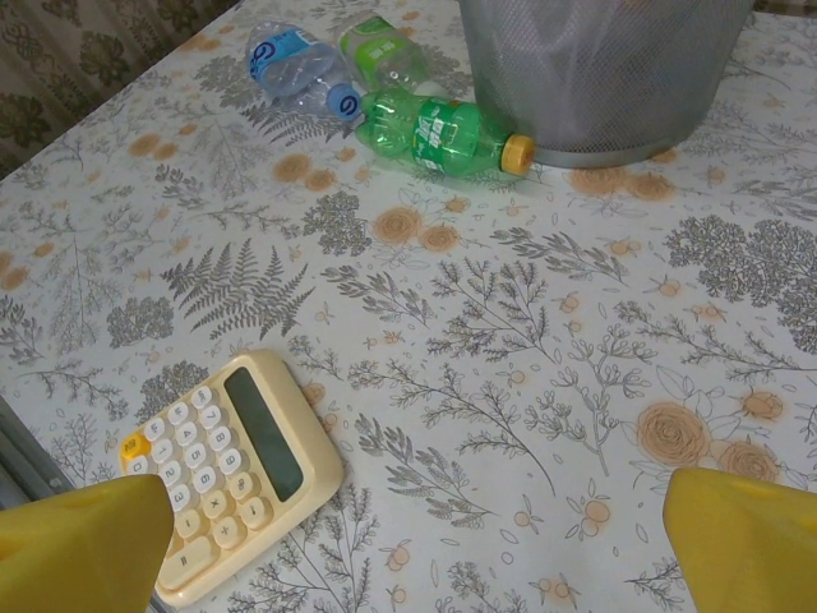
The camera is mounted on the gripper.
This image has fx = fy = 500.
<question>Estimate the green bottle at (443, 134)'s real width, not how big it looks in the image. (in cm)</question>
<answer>5.6</answer>
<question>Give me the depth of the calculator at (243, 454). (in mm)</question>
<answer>318</answer>
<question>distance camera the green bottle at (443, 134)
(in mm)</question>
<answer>403</answer>
